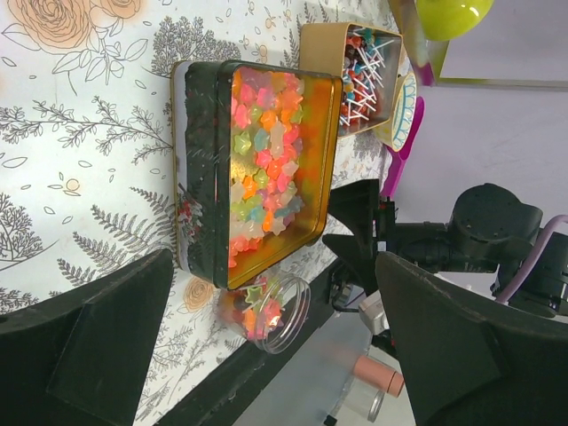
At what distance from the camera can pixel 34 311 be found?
0.266 ft

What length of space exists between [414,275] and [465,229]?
0.237 m

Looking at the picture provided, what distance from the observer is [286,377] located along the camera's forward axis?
0.573 meters

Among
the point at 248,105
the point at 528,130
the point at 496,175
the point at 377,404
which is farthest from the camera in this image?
the point at 377,404

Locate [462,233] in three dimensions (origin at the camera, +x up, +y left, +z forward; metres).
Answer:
(-0.016, -0.171, 0.319)

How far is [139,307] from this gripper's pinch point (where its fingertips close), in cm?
5.7

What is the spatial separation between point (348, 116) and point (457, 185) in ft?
1.550

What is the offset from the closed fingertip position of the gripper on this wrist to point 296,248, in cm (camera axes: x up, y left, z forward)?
(-1.5, -2.1, 20.4)

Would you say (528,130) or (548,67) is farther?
(528,130)

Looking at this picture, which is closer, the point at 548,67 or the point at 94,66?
the point at 94,66

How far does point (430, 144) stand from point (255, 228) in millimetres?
624

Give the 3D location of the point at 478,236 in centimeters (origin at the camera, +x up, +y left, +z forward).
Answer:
(-1.8, -17.9, 30.6)

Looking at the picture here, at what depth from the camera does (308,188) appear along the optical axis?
0.396 meters

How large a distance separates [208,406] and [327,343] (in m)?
0.369

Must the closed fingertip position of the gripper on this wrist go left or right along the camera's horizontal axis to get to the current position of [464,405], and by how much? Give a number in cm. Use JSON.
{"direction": "right", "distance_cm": 4.5}

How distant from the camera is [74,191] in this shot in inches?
8.10

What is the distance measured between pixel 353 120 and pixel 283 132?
162mm

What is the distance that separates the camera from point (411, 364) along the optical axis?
11.2 centimetres

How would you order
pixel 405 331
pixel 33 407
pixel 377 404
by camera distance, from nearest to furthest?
pixel 33 407 < pixel 405 331 < pixel 377 404

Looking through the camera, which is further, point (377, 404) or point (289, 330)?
point (377, 404)

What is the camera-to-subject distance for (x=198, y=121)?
23.6 centimetres

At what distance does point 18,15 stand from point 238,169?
18.5cm

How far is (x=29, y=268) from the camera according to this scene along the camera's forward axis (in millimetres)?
196

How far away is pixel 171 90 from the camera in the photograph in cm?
24.2

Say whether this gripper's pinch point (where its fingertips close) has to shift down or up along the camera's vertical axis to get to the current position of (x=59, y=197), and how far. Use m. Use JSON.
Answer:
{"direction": "up", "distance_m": 0.029}

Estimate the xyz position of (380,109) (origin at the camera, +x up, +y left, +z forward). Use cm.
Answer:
(15.9, -15.4, 51.7)

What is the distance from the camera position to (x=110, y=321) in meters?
0.095
